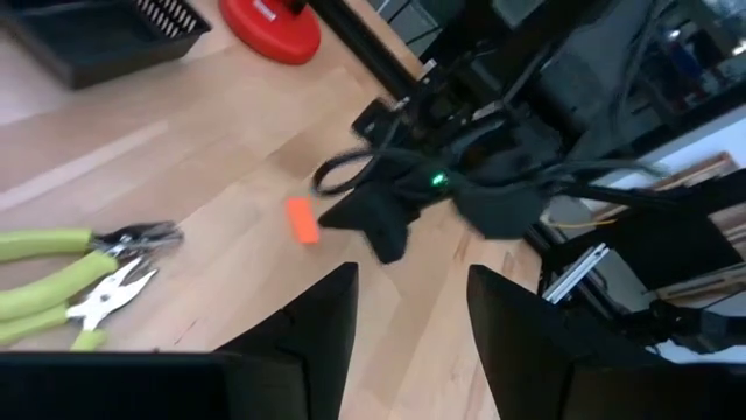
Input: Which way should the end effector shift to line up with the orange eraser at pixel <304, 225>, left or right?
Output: left
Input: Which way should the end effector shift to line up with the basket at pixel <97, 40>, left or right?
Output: left
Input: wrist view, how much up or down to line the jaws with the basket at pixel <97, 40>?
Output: up by 91 millimetres
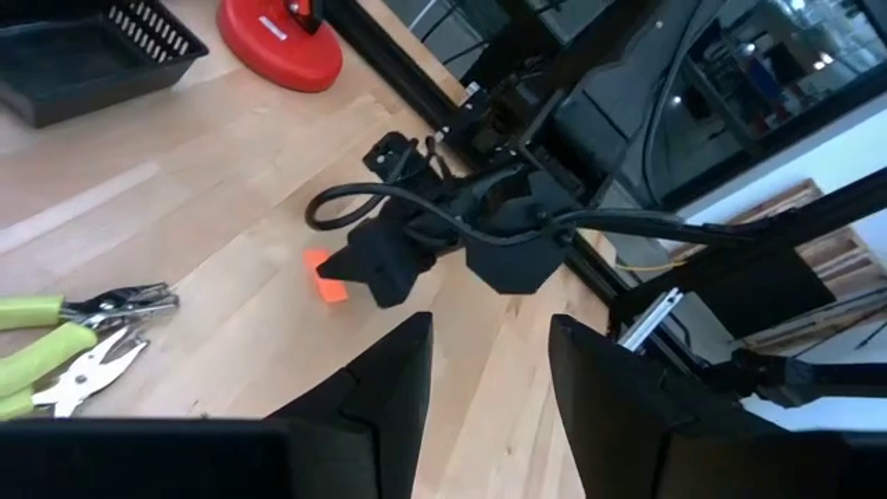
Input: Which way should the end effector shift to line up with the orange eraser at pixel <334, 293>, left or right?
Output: left
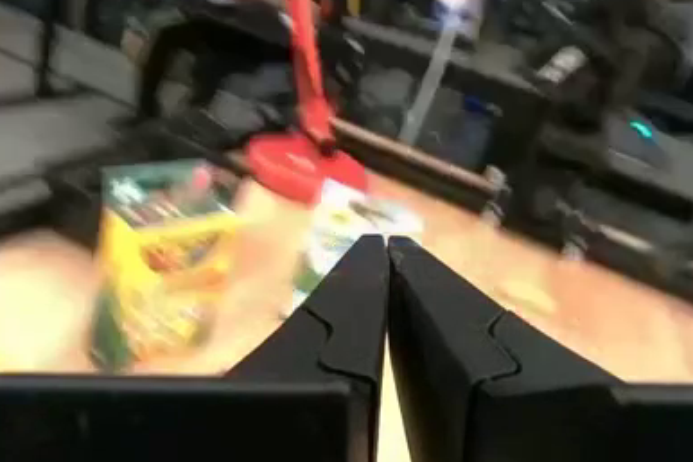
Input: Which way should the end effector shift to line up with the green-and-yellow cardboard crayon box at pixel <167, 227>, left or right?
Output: left
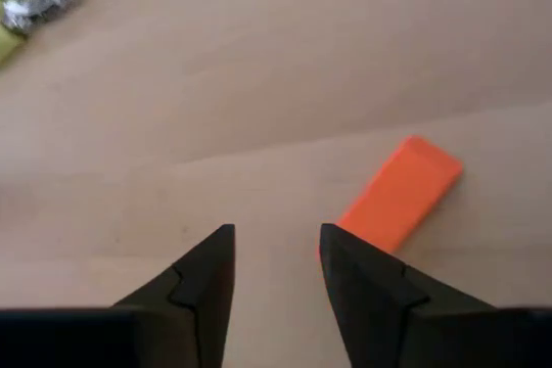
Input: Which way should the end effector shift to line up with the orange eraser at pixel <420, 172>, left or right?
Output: right
